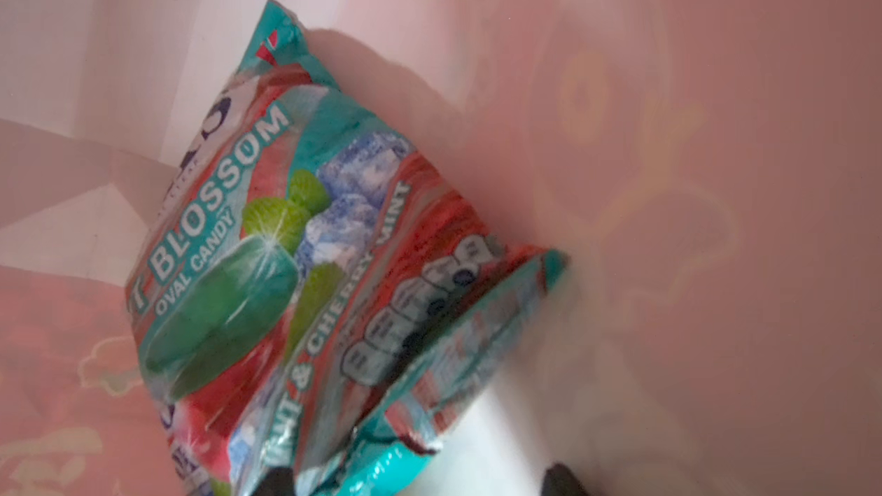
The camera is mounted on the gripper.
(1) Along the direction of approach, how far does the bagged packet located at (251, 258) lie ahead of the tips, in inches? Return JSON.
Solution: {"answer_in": 2.5}
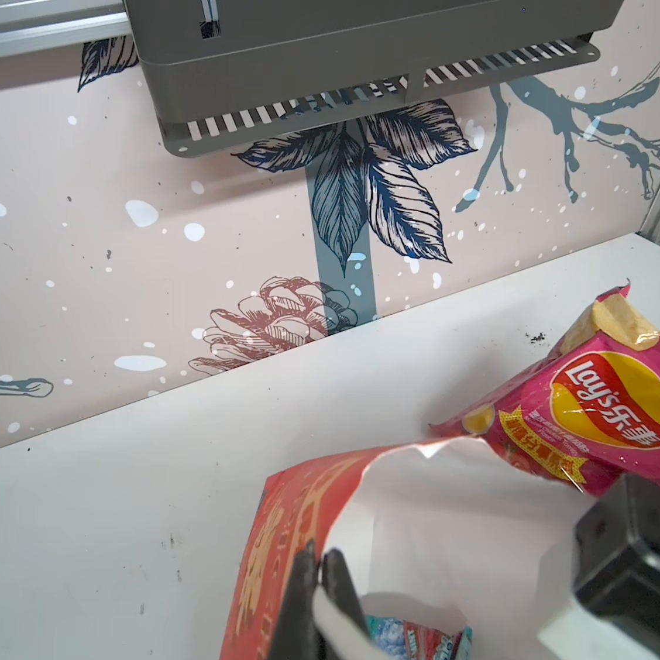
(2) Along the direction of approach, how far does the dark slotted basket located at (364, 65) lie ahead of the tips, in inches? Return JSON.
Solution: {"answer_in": 11.0}
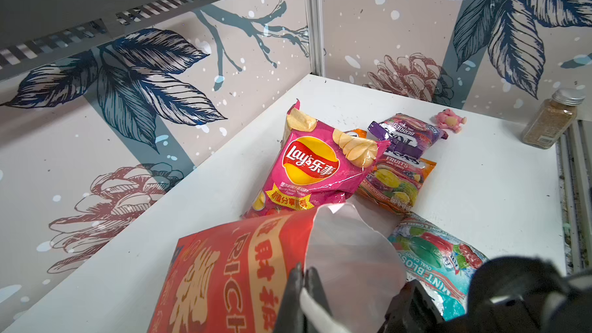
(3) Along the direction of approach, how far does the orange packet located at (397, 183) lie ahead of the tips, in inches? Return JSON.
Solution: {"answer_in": 11.6}
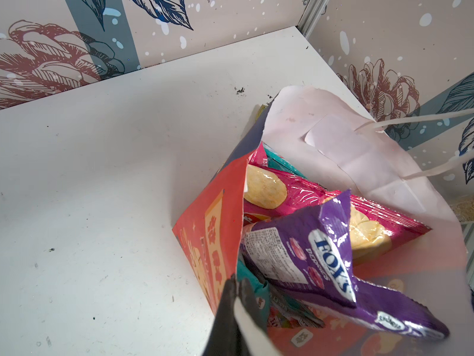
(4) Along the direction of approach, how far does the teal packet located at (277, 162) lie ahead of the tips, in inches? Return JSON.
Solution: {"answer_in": 5.6}
